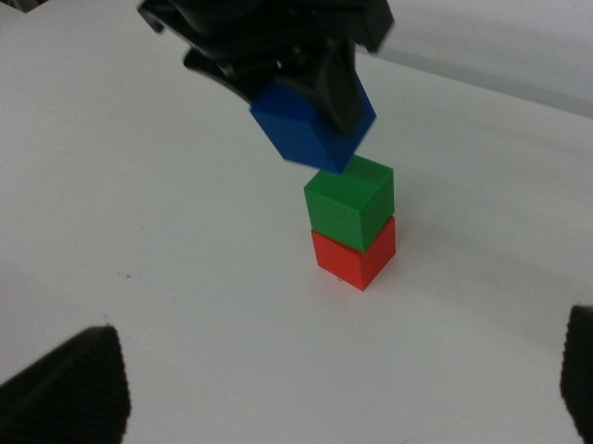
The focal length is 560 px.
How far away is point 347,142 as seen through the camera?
1.103 feet

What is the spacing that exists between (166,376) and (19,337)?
0.143 meters

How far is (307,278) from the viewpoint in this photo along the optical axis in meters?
0.486

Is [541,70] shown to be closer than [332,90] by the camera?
No

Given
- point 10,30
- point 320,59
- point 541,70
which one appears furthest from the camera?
point 10,30

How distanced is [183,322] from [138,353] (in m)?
0.042

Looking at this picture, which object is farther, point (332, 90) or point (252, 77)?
point (252, 77)

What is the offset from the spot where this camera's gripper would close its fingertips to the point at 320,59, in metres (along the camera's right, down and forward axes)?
(0.000, -0.113, 0.157)

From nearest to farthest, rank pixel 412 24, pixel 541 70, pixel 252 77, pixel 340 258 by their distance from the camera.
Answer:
pixel 252 77 → pixel 340 258 → pixel 541 70 → pixel 412 24

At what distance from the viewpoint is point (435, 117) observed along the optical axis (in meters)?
0.601

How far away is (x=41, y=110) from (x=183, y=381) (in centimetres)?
43.2

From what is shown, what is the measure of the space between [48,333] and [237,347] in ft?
0.549

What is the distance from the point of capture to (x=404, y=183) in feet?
1.785

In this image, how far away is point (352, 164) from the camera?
0.420 m

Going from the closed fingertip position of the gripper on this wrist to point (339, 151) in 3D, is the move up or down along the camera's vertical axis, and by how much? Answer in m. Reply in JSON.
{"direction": "up", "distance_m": 0.075}

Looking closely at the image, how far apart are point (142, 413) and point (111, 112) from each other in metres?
0.388

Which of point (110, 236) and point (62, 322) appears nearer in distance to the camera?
point (62, 322)

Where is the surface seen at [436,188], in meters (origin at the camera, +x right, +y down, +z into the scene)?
(0.135, -0.033, 0.534)

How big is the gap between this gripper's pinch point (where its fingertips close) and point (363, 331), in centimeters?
33.4

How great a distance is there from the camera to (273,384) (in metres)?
0.427

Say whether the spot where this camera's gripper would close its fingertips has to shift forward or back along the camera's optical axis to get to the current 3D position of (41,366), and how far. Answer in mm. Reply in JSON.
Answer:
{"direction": "back", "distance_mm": 22}

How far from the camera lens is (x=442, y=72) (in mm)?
718

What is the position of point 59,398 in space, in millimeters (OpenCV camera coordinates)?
(-38, 29, 92)

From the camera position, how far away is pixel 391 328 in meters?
0.443

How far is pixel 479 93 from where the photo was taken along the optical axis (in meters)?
0.618

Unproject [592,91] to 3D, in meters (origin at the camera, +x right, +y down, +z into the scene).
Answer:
(0.335, -0.148, 0.625)

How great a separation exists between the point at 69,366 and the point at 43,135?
638 mm
